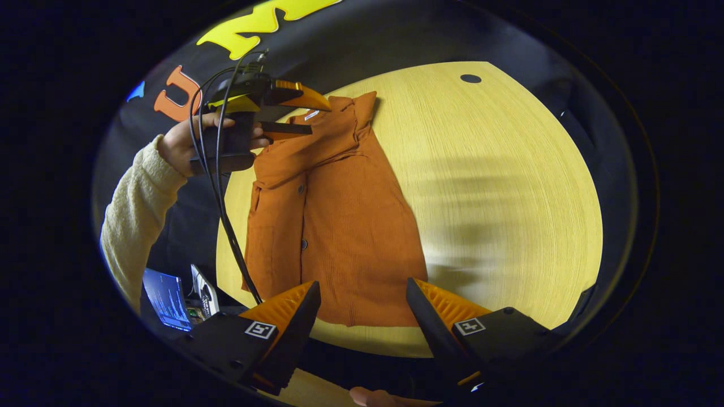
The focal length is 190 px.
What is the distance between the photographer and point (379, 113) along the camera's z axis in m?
0.360

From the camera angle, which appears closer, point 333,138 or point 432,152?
point 432,152

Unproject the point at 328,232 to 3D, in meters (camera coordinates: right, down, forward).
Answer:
(-0.063, 0.051, 0.322)

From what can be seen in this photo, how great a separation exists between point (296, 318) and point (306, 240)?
26.3cm

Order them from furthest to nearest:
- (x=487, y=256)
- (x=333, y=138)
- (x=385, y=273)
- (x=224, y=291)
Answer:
(x=224, y=291) → (x=333, y=138) → (x=385, y=273) → (x=487, y=256)

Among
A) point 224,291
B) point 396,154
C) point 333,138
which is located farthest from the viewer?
point 224,291

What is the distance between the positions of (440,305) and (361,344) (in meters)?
0.240

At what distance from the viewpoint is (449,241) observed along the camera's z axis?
0.746ft

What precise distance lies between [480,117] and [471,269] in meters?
0.297

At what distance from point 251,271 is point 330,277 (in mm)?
285

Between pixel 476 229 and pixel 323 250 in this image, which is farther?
pixel 323 250

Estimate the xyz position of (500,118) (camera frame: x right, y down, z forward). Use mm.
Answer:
(253, -186, 222)

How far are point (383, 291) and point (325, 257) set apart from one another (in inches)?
4.92

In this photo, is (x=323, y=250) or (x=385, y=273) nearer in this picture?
(x=385, y=273)

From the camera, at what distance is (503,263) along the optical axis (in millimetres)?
179

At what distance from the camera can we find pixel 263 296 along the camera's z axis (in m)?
0.356

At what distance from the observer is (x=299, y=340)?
3.09 inches

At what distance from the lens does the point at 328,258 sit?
1.002 feet

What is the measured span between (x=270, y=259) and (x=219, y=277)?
0.443m

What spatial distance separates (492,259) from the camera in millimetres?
190

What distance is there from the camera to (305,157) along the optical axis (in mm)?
396

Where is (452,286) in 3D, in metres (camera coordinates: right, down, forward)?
(0.122, 0.122, 0.205)

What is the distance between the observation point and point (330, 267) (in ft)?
0.973
